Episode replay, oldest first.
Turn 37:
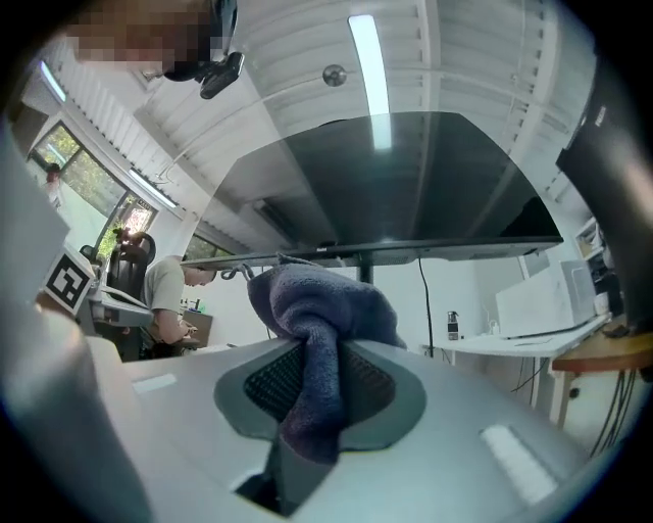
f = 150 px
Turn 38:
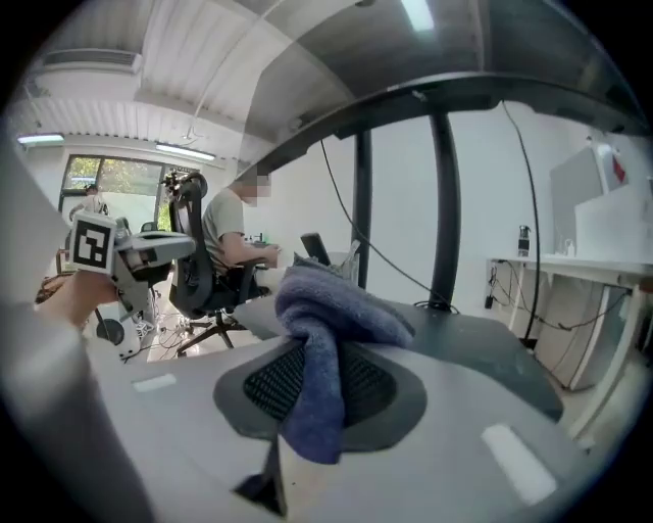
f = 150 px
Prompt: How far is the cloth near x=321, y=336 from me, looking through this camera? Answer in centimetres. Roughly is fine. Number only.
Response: 9

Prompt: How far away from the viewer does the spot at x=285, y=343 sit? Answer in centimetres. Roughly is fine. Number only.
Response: 8

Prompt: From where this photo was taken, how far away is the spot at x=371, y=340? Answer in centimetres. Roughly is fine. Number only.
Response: 9

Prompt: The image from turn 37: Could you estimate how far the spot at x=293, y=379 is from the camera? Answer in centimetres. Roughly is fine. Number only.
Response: 8

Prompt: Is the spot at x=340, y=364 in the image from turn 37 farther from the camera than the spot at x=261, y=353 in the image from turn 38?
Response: Yes

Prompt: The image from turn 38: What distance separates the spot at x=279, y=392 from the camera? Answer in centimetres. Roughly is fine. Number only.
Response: 7

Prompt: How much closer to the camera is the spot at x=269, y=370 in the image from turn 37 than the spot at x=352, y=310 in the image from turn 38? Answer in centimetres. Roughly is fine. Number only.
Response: 3

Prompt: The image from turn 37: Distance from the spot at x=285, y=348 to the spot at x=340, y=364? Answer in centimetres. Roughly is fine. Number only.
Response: 4

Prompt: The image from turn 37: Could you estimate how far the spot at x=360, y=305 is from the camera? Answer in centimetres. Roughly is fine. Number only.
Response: 10

